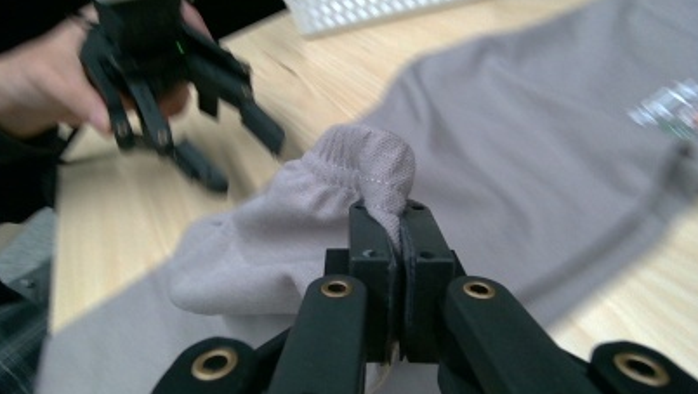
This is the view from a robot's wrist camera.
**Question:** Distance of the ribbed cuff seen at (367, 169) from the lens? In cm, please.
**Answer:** 10.6

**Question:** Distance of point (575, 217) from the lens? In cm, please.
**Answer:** 20.9

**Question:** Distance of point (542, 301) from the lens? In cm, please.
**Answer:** 18.2

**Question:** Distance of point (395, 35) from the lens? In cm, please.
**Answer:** 42.7

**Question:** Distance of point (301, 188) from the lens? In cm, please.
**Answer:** 13.5

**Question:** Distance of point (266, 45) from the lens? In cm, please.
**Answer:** 49.9

